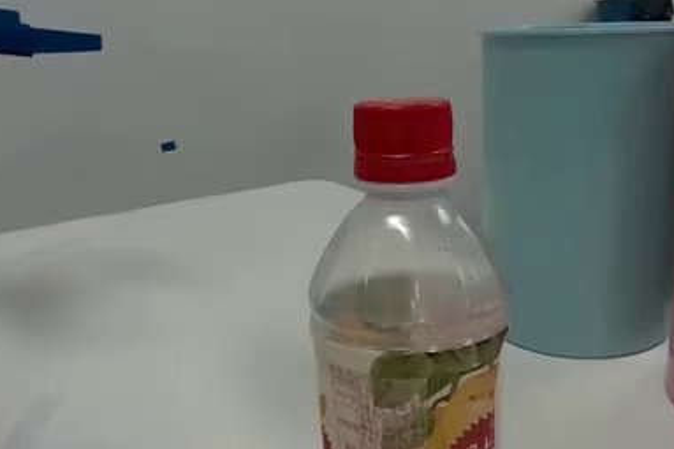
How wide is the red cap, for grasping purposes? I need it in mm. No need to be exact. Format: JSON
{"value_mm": 29}
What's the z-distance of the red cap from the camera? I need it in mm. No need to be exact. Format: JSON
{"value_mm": 199}
